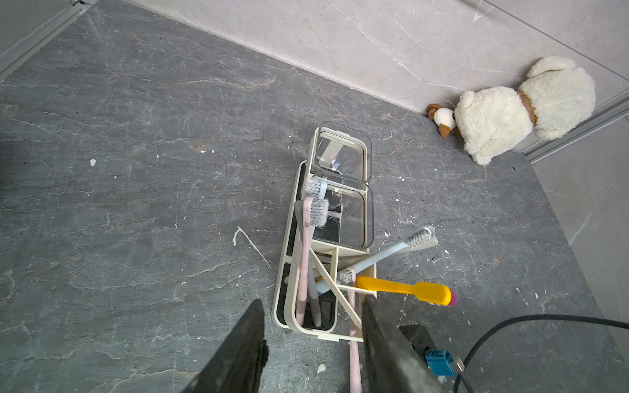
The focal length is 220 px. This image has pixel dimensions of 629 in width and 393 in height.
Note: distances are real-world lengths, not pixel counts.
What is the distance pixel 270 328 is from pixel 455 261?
0.34 m

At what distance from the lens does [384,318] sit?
0.08 m

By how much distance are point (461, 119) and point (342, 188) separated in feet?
1.38

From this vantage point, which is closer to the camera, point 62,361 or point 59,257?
point 62,361

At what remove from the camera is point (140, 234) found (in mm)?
268

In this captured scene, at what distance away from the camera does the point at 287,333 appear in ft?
0.88

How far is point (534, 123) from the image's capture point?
47.8 cm

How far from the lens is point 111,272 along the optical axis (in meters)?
0.24

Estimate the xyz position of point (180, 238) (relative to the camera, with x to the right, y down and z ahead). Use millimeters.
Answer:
(-170, 60, 279)

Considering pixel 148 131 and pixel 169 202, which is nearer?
pixel 169 202

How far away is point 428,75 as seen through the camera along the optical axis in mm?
526

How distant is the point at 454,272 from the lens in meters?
0.39

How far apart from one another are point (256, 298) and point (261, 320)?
0.20 meters

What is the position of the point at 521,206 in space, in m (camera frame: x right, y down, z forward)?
(0.503, 0.043, 0.534)

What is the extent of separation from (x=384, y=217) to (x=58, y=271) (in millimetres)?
425

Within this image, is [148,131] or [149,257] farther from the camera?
[148,131]

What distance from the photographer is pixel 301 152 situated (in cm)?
39.8

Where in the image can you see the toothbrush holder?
(290,319)
